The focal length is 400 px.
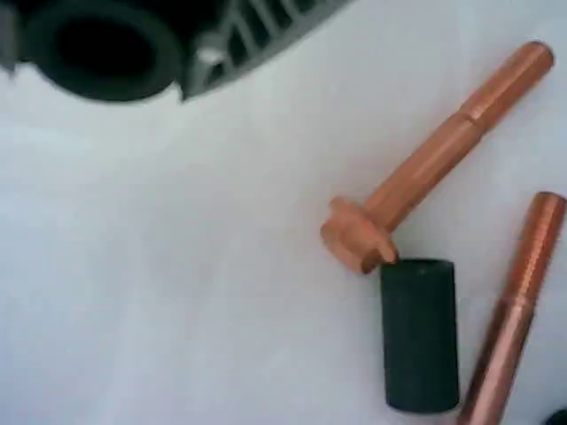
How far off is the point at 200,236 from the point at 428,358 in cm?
12.6

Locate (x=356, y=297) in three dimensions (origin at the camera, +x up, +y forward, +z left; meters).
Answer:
(-0.043, 0.206, -0.032)

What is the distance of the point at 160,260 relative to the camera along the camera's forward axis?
0.212 meters

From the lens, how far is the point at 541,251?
0.640 feet

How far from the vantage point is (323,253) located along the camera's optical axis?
209 mm

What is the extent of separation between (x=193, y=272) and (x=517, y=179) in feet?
0.572

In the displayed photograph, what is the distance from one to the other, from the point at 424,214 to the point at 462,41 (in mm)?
94

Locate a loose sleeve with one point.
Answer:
[419,333]

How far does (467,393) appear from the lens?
19.7 centimetres

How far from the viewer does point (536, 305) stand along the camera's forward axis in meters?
0.197

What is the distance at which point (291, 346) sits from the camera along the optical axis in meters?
0.206

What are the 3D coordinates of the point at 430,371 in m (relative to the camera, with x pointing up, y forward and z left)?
(-0.070, 0.178, -0.060)

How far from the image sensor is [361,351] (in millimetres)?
203

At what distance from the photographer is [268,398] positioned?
202 mm

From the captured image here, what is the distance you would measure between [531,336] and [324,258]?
10.8 cm

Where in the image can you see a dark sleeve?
(97,49)
